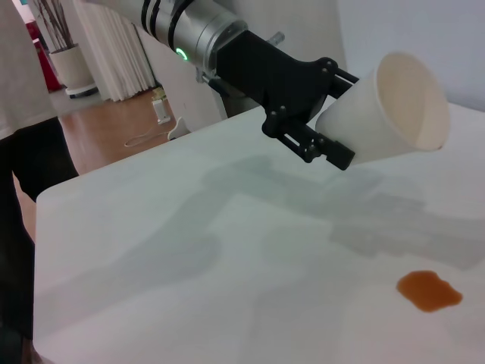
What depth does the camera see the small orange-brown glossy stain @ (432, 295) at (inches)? 14.9 in
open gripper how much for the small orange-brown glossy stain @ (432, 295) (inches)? 1.7 in
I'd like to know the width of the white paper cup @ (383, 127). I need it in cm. 8.4 cm
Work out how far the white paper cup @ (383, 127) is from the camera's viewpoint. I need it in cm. 33.4 cm
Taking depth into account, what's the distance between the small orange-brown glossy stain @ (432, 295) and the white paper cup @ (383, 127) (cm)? 15.0 cm
